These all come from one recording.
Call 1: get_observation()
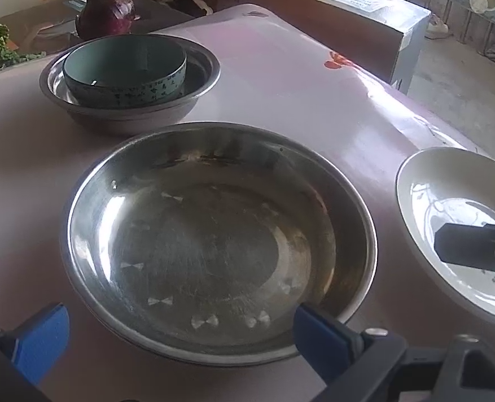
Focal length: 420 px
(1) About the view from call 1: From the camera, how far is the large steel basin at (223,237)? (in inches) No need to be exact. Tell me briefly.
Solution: Estimated at 12 inches.
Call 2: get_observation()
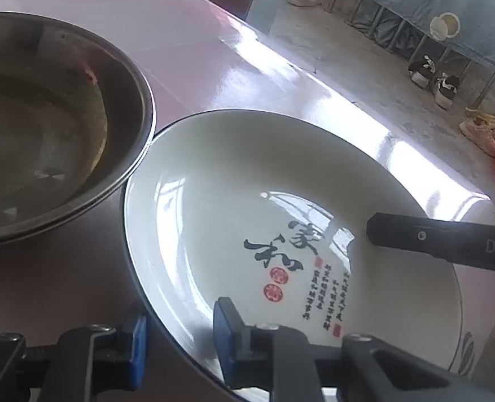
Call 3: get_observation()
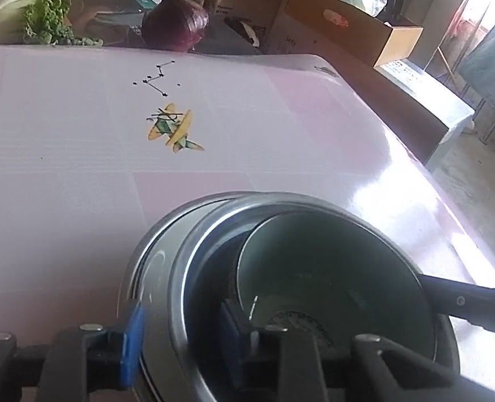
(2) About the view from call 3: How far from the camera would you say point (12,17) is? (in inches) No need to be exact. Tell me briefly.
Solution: The depth is 18 inches.
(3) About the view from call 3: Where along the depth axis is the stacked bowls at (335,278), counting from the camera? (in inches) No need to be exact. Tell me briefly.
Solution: I'd estimate 9 inches.
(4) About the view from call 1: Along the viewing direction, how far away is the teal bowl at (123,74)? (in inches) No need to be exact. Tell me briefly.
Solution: It's roughly 16 inches from the lens.
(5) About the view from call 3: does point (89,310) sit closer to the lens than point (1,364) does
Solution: Nope
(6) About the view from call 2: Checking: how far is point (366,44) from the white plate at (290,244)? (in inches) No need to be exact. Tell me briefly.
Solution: About 94 inches.
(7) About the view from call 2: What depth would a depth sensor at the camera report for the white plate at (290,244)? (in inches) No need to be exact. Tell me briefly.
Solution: Close to 8 inches.
